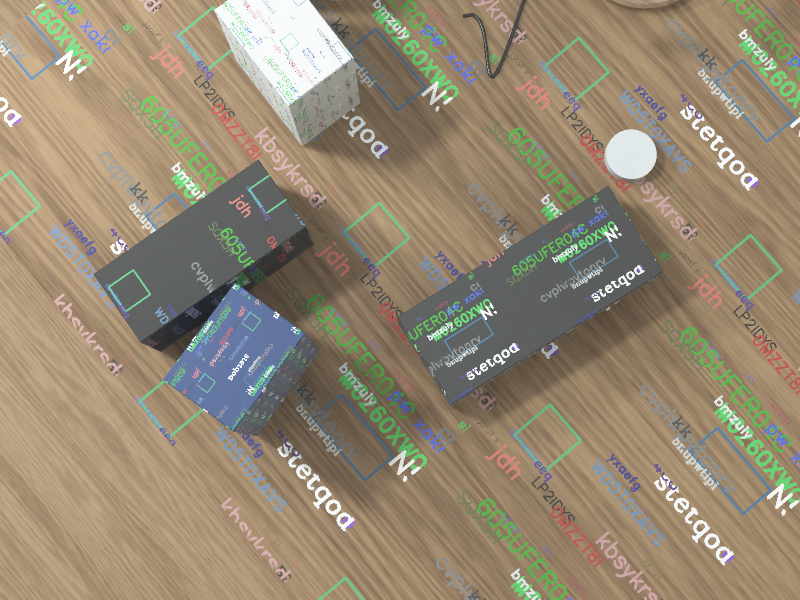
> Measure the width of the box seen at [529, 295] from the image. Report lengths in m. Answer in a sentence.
The real-world width of the box seen at [529, 295] is close to 0.08 m.
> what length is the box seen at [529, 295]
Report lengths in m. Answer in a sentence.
The length of the box seen at [529, 295] is about 0.20 m.
